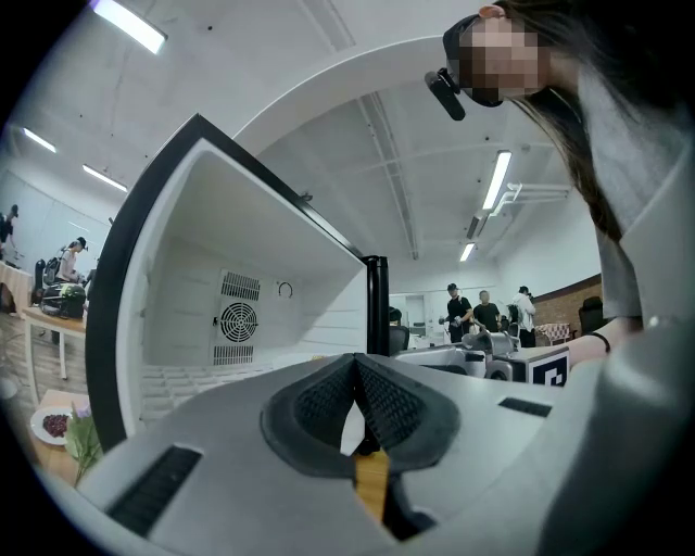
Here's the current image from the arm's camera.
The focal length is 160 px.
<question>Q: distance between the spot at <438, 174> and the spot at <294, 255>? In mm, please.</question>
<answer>roughly 2866 mm</answer>
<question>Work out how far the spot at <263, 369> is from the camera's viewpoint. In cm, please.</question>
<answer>roughly 32.2 cm</answer>
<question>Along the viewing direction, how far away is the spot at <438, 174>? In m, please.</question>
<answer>roughly 2.161 m</answer>
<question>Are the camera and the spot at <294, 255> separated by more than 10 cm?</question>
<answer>yes</answer>
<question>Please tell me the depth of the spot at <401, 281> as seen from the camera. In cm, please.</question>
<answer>roughly 493.1 cm</answer>
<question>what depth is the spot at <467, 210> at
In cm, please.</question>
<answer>roughly 278.7 cm</answer>
